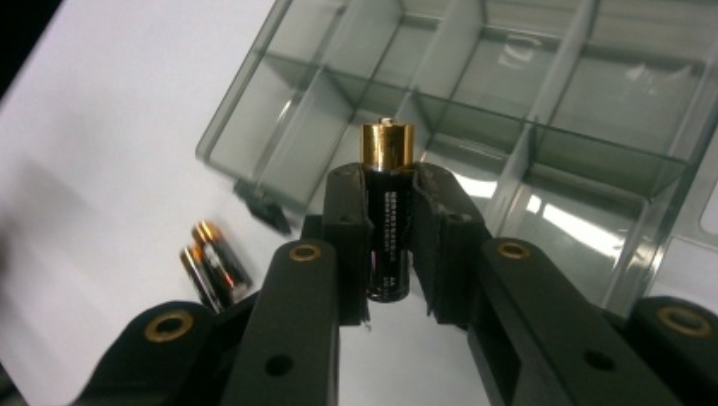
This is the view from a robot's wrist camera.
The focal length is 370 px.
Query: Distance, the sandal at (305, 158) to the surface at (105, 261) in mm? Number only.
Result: No sandal in view.
Query: depth of the box at (545, 101)
Answer in mm. Number only.
Result: 137
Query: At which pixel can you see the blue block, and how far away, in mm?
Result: No blue block in this image.
Query: What distance separates the surface at (259, 127) from the camera in mm? Number only.
Result: 220
Query: Give a pixel on any batteries, and its distance along the optical axis in mm.
Result: (209, 262), 207 mm
